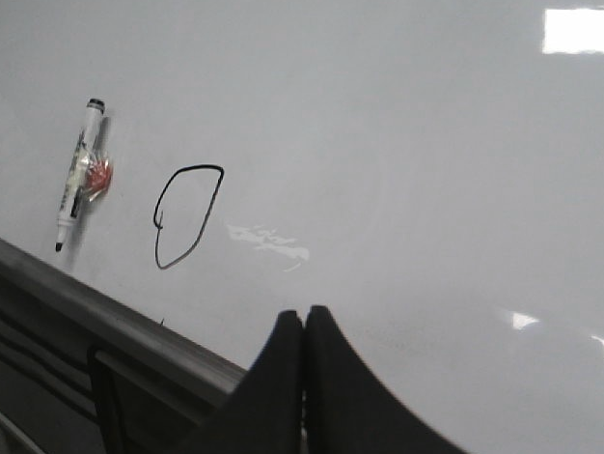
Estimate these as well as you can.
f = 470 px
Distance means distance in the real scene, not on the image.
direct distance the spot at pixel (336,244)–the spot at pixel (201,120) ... 0.168 metres.
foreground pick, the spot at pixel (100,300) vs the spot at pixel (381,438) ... The spot at pixel (381,438).
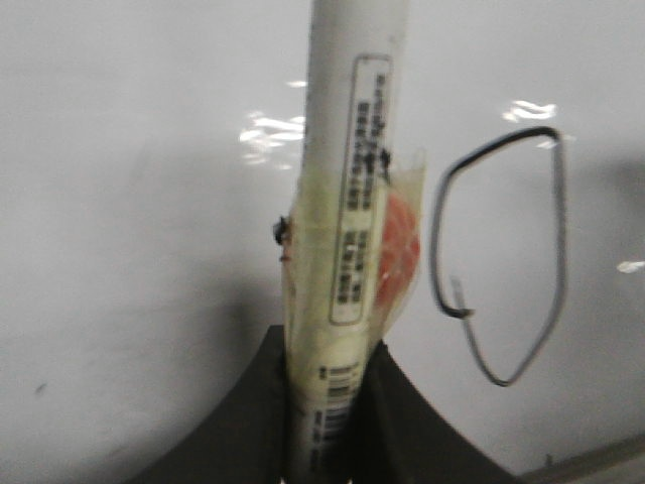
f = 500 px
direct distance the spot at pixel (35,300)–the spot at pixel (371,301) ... 0.085 metres.
